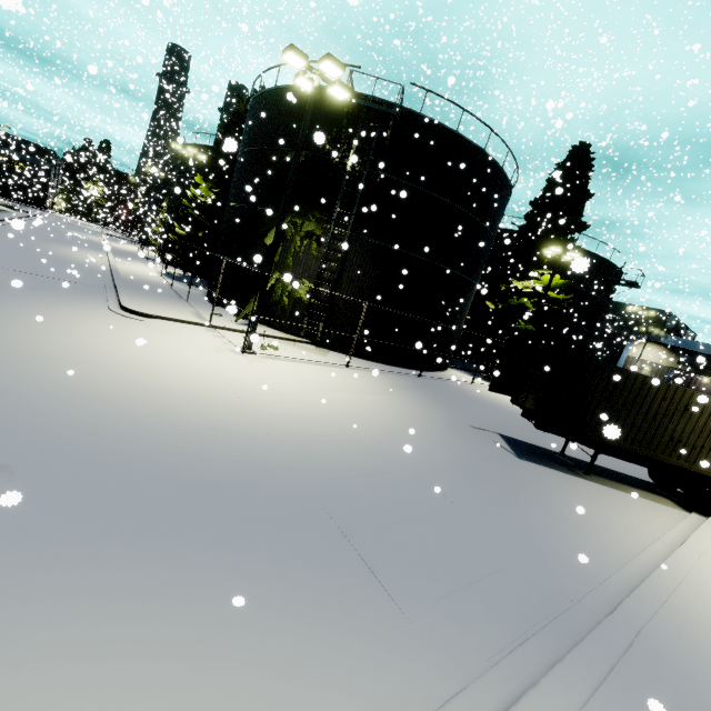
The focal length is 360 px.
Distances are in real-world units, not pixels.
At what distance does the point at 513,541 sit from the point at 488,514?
75cm

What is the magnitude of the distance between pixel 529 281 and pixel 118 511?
28049mm

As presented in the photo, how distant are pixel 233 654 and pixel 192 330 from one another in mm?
12842

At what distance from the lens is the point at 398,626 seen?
425 centimetres

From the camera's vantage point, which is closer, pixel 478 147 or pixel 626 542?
pixel 626 542

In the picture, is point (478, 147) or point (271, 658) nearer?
point (271, 658)

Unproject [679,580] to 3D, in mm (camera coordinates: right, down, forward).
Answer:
(6056, 4207, 6648)

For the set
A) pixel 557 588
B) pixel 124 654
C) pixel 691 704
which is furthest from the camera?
pixel 557 588

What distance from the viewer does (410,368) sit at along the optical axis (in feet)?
68.3

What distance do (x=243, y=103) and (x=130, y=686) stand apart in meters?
34.0

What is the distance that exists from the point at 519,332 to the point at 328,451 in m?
22.5

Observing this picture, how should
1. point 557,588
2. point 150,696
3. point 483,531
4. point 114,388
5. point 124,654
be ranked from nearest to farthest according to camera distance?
point 150,696 < point 124,654 < point 557,588 < point 483,531 < point 114,388

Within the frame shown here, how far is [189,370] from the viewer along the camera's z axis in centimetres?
1030

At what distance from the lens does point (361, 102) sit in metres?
15.1

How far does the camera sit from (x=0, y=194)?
64.1 meters

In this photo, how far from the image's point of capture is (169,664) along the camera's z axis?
3174 millimetres

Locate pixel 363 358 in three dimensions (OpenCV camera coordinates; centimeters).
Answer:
(45, 15, 1936)

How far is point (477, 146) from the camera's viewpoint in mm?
18203

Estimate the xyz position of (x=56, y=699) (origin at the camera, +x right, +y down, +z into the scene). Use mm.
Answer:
(-2303, 2645, 2734)

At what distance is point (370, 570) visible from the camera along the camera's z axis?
16.3 feet

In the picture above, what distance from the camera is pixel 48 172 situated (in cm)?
6638

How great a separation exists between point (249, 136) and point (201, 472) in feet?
68.5

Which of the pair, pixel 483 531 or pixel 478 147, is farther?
pixel 478 147
